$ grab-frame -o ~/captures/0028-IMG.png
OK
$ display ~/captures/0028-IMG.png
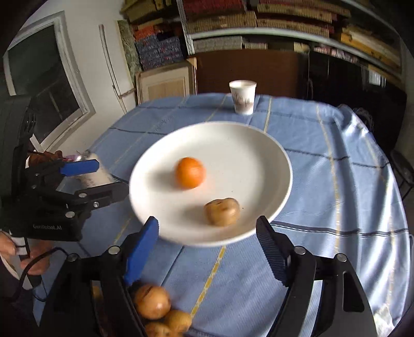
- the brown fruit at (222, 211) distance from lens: 177 mm
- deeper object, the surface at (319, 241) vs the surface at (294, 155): The surface at (294, 155)
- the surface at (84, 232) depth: 226 mm
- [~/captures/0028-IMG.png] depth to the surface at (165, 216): 217 mm
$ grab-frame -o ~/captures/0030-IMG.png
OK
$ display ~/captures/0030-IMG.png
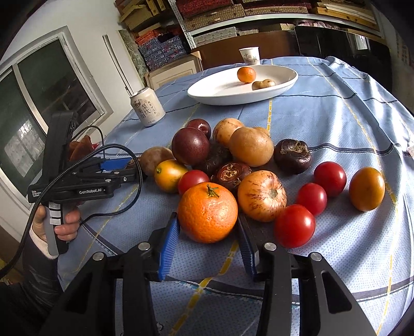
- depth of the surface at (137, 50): 1235 mm
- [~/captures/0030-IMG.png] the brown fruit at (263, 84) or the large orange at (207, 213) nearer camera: The large orange
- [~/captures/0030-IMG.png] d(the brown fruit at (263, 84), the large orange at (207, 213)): 243 mm
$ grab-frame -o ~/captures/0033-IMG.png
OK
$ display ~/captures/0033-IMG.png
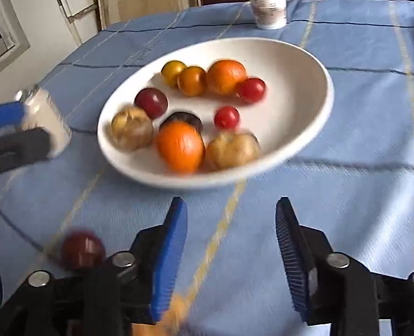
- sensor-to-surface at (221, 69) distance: 310 mm
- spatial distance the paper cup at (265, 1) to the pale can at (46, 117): 384 mm
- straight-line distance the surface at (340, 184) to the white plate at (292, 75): 158 mm
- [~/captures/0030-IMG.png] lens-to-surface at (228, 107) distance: 285 mm
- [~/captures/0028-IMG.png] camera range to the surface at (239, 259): 174 mm
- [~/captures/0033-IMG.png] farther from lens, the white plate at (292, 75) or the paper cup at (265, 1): The paper cup
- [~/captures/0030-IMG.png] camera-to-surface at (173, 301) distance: 81 mm
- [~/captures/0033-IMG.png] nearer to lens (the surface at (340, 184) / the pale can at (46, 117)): The surface at (340, 184)
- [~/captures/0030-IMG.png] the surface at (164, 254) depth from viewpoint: 74 mm
